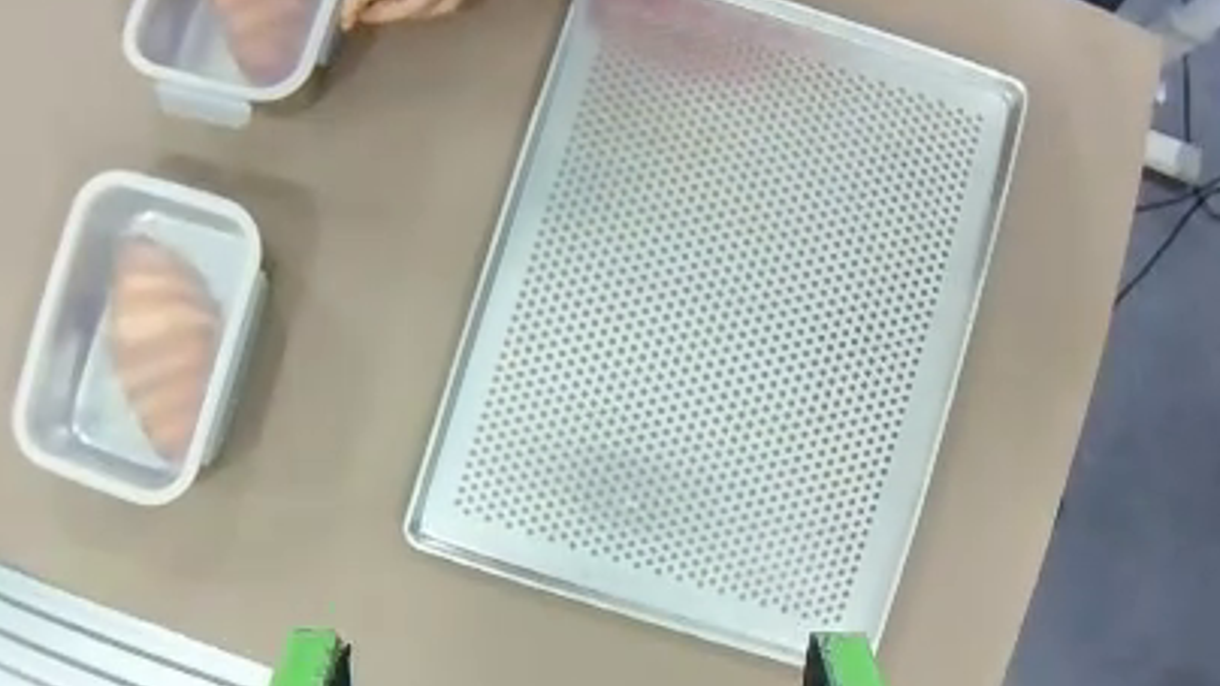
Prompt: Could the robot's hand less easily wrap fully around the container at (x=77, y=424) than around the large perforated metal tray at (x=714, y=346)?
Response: no

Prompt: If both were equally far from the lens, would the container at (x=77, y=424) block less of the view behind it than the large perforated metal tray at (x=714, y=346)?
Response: yes

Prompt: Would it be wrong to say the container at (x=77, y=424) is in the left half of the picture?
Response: no

